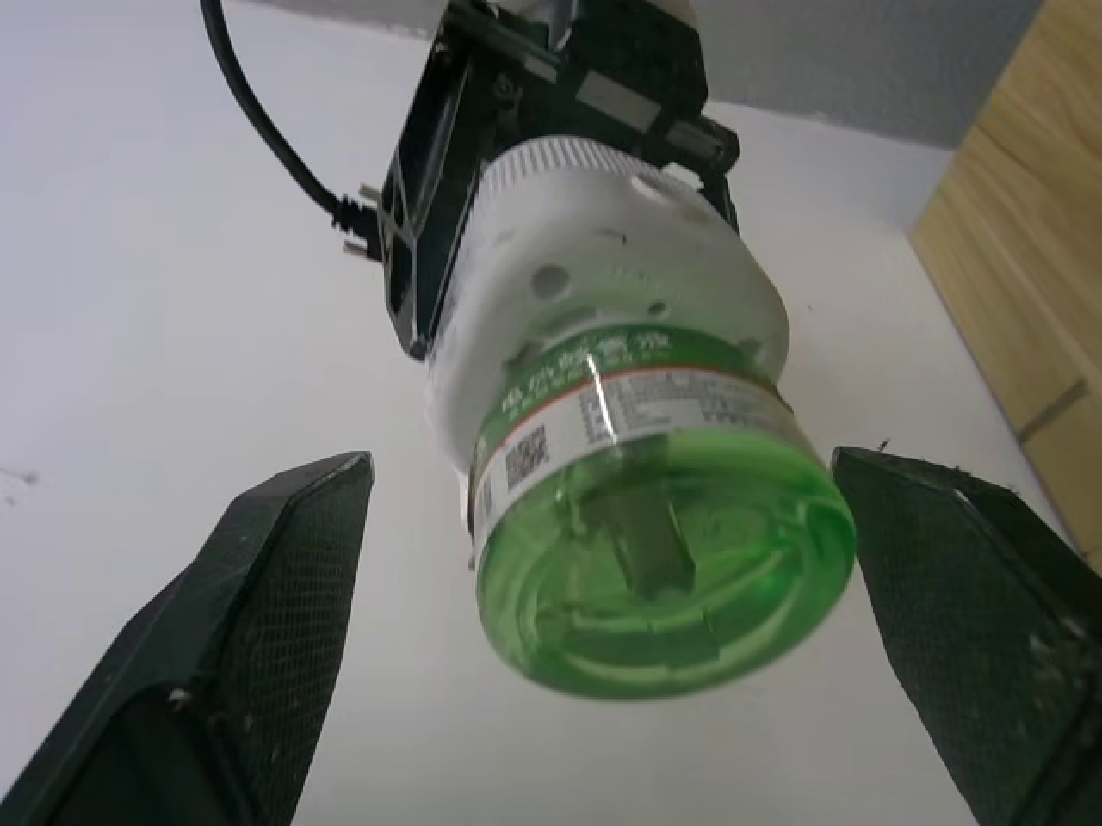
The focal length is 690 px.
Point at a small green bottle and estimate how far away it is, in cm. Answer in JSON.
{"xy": [667, 541], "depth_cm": 8.6}
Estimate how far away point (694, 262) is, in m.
0.10
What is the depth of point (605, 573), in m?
0.09
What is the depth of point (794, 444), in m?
0.09
